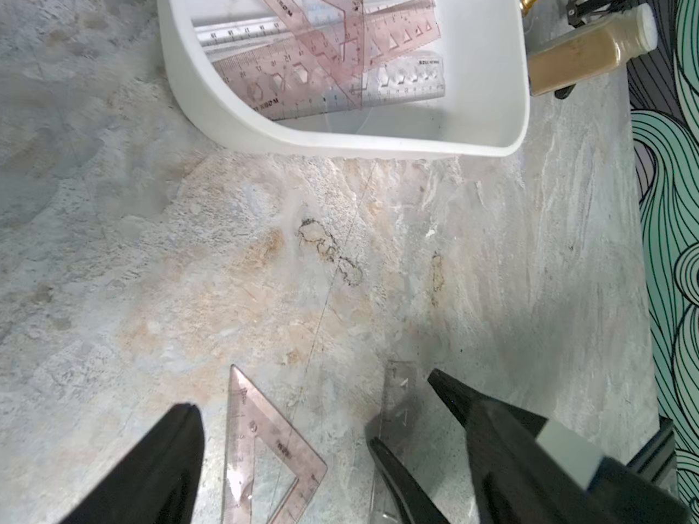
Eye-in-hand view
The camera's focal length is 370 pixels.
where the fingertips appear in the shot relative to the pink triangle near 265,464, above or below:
above
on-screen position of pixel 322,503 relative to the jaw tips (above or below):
below
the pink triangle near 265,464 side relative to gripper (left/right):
left
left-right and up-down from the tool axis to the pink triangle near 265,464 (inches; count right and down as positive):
-1.5, 4.3
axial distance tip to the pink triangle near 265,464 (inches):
2.2
